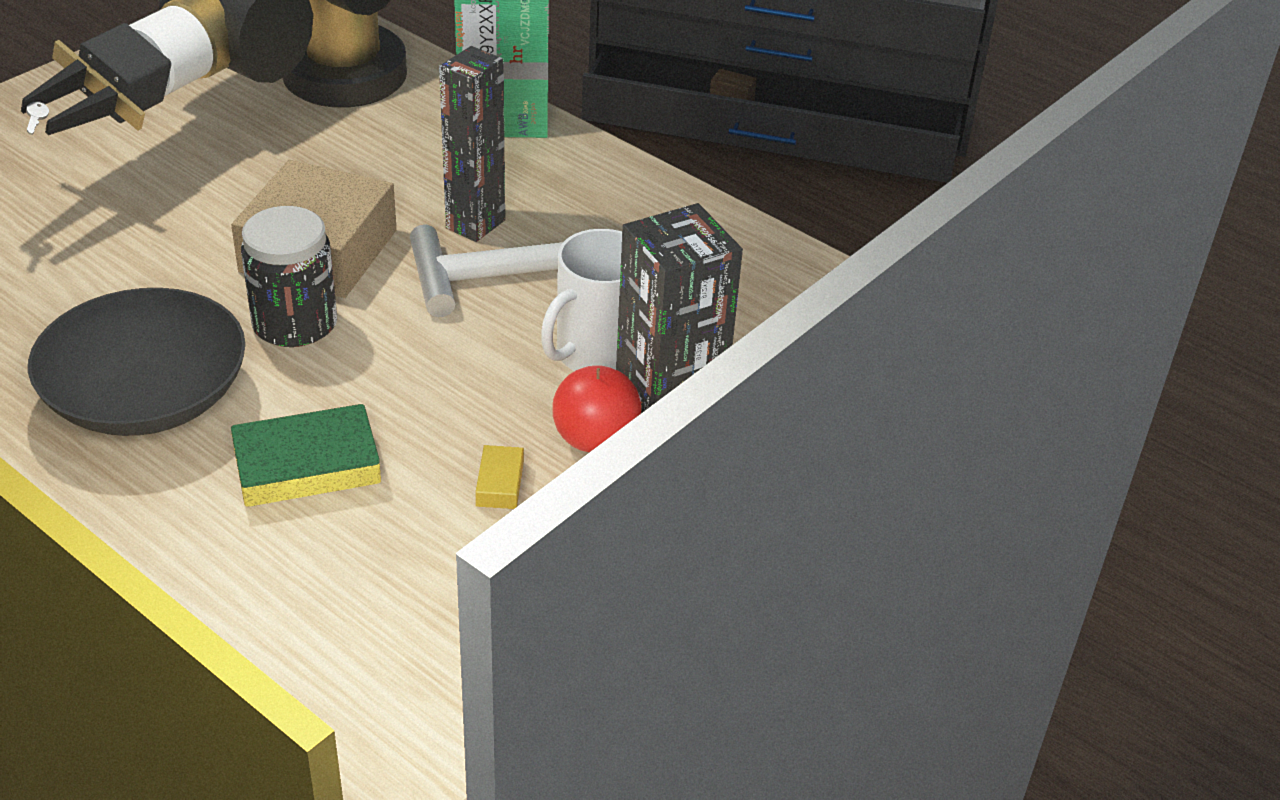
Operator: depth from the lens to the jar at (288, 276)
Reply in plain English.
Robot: The depth is 1.42 metres.
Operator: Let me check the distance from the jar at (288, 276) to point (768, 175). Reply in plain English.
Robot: Looks like 1.97 metres.
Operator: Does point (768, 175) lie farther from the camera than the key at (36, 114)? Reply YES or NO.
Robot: YES.
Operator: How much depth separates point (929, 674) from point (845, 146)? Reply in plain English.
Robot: Roughly 1.96 metres farther from the camera.
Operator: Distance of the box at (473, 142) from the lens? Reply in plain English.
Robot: It's about 1.53 metres away.
